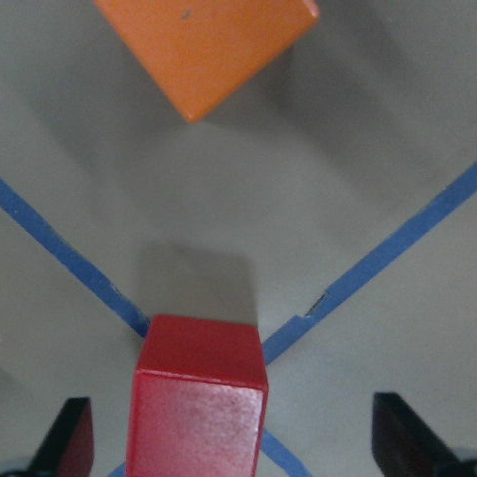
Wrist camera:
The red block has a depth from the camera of 164 millimeters.
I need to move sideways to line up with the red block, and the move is 10 millimeters to the left.
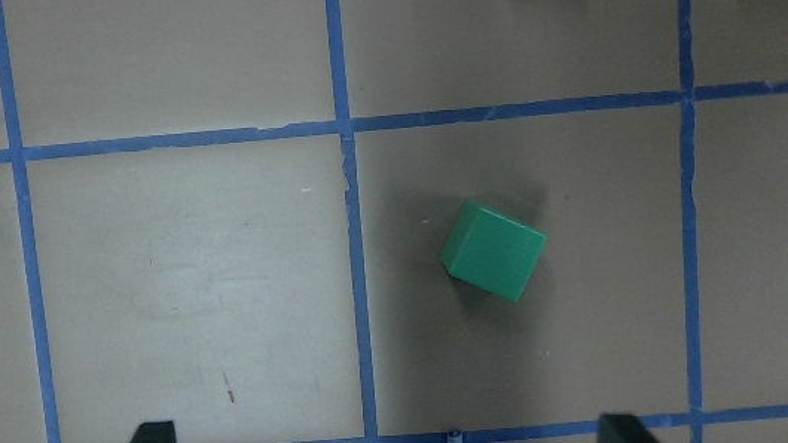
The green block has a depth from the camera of 448 millimeters.
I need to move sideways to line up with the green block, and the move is 93 millimeters to the right.
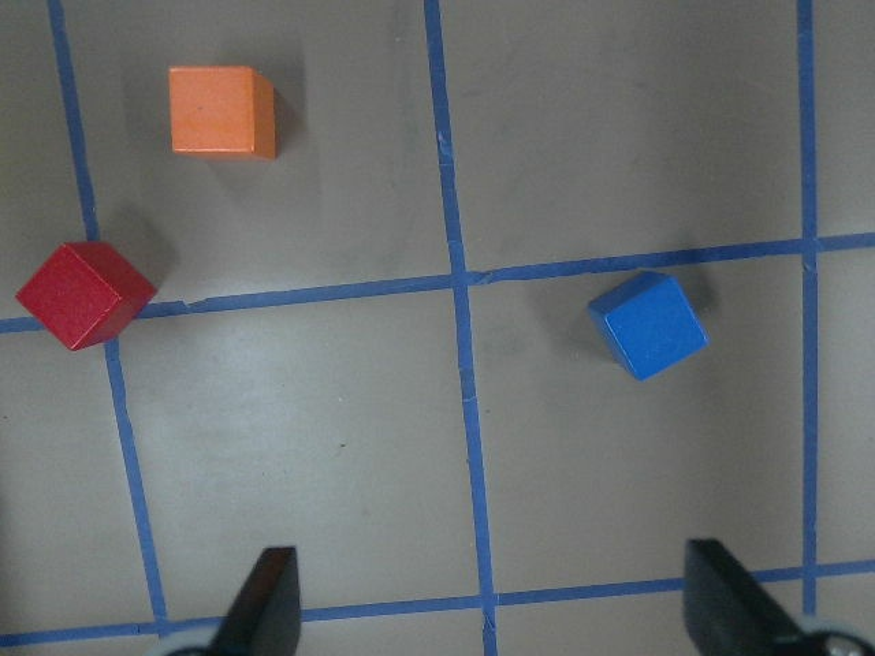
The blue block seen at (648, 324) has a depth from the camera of 385 millimeters.
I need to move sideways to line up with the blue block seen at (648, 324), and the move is 114 millimeters to the right.
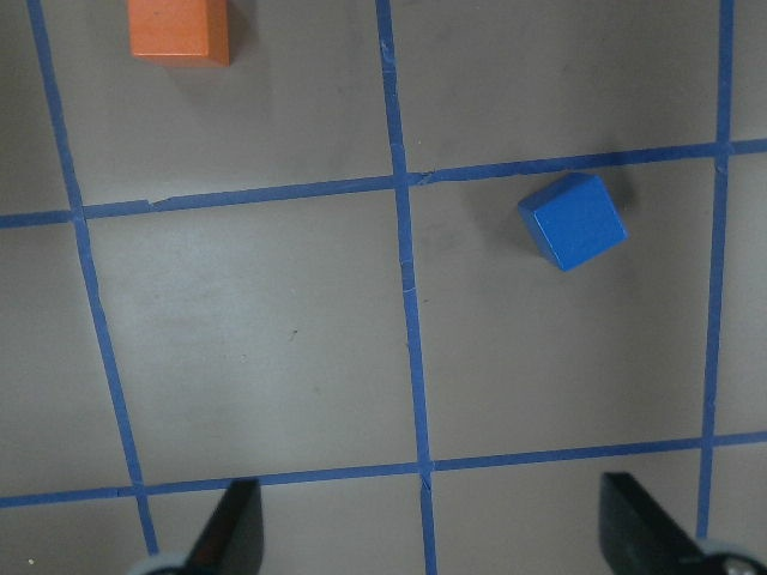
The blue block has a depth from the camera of 369 millimeters.
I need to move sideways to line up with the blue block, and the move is 110 millimeters to the right.
